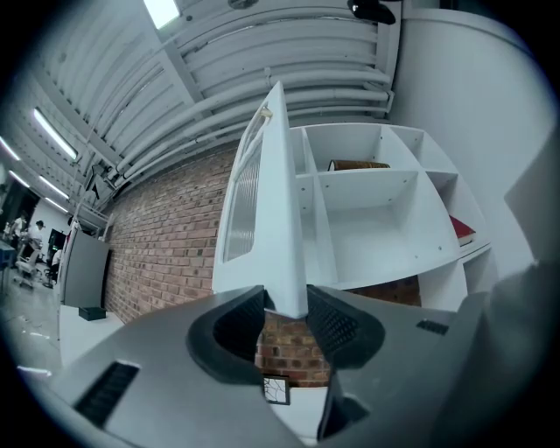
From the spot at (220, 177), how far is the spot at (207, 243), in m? 0.526 meters
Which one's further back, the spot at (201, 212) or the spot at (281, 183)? the spot at (201, 212)
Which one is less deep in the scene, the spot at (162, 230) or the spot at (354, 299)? the spot at (354, 299)
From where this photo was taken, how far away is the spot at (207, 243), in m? 0.709 meters
